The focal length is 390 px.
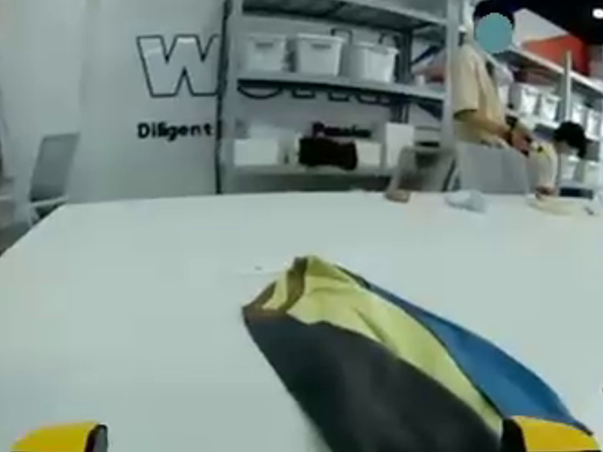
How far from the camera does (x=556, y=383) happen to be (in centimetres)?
29.9

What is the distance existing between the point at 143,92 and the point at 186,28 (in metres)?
0.540

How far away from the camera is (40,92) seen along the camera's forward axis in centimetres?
197.0

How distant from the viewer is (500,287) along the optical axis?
0.533 metres

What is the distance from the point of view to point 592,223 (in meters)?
1.073

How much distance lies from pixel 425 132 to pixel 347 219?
6.843 feet

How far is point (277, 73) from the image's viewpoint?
6.781ft

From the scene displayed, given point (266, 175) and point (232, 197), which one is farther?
point (266, 175)

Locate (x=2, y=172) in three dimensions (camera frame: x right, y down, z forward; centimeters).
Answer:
(-186.4, -37.5, 187.2)

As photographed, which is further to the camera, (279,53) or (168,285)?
(279,53)

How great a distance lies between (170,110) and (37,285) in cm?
226.9

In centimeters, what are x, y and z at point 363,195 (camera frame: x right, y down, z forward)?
(19.5, -9.6, 121.1)

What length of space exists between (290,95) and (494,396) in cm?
273.0

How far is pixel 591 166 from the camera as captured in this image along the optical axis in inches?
135.52

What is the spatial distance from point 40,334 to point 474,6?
10.889 feet

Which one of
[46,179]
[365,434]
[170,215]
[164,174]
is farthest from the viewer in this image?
[164,174]

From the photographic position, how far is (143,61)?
7.657 feet

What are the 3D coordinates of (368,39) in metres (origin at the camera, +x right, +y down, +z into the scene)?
(0.531, -1.516, 2.839)

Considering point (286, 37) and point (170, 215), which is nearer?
point (170, 215)

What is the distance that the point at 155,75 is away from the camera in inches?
94.22

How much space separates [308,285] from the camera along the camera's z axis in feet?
1.610

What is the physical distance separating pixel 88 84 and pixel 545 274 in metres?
2.710

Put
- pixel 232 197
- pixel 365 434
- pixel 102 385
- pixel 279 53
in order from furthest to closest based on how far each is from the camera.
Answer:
pixel 279 53, pixel 232 197, pixel 102 385, pixel 365 434
